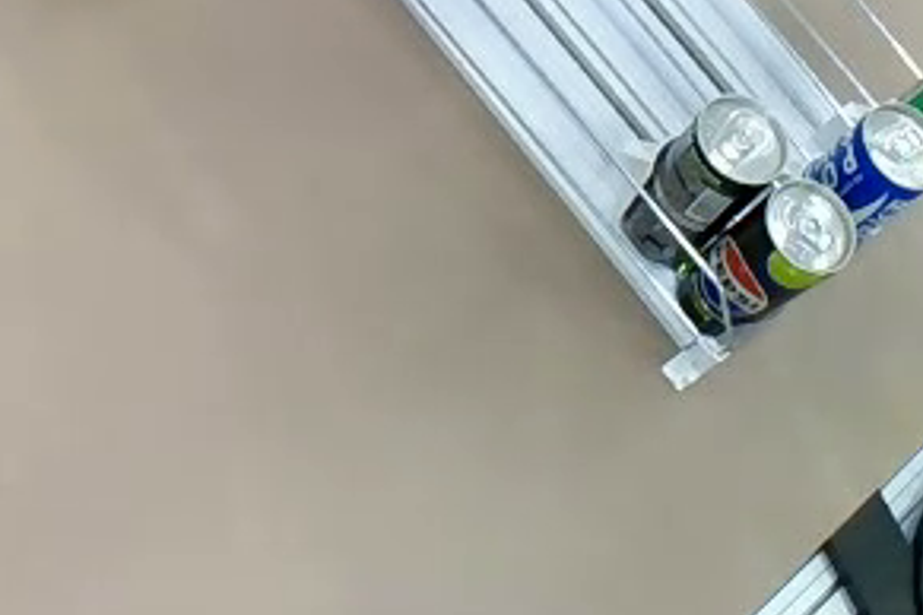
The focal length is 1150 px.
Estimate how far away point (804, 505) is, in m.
0.663
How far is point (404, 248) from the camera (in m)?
0.626
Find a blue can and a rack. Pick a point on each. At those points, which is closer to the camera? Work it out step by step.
Blue can: at (886, 163), depth ≈ 57.7 cm
Rack: at (575, 1), depth ≈ 70.9 cm
Depths: 57.7 < 70.9
Closer: blue can
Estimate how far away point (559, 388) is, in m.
0.633
